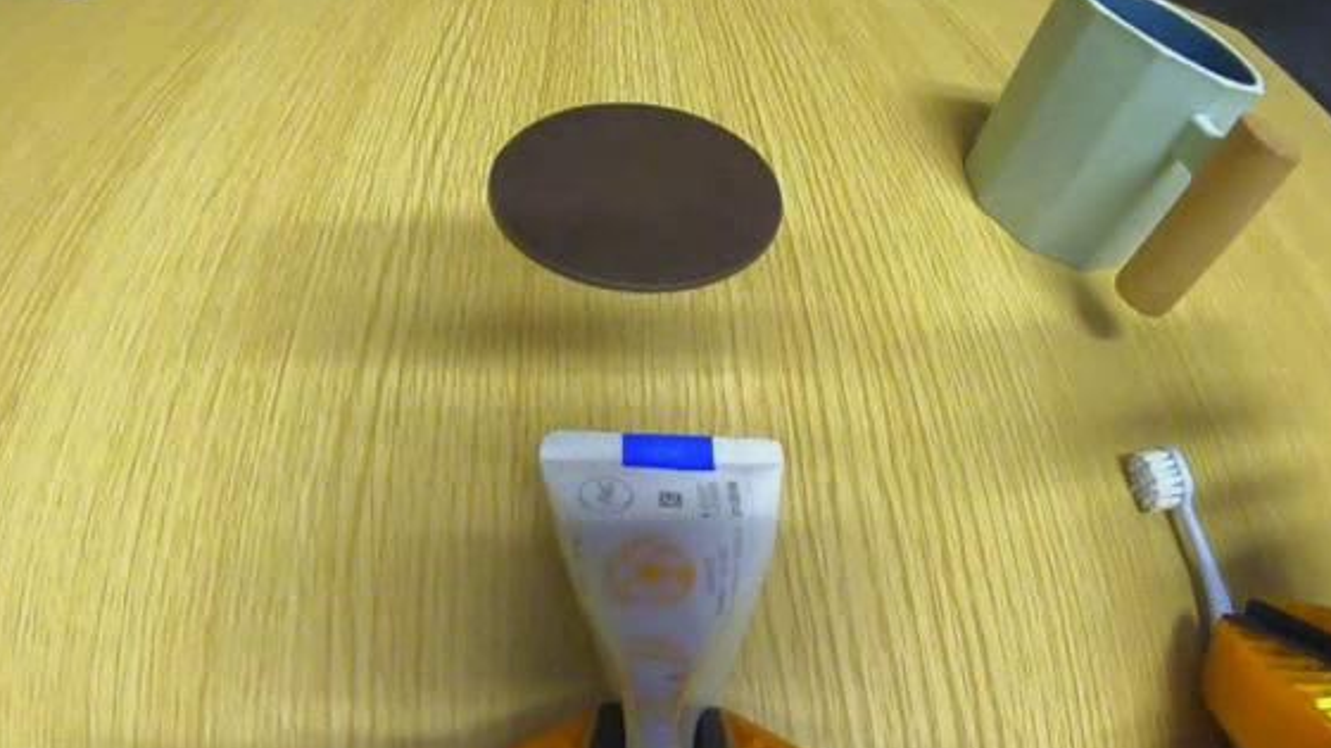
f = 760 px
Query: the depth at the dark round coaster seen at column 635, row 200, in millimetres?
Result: 238
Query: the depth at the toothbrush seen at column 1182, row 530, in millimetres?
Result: 195
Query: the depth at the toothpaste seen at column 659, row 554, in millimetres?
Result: 142
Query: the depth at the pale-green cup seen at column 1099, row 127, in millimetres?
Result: 203
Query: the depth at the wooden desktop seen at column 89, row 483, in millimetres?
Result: 164
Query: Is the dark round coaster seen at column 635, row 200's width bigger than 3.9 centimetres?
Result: Yes
